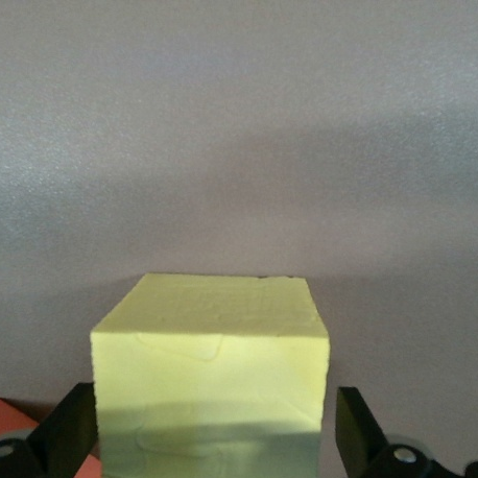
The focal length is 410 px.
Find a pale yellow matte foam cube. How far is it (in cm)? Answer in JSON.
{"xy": [211, 364], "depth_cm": 10.9}
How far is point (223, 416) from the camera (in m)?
0.11
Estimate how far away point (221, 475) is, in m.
0.12
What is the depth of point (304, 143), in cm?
15.1
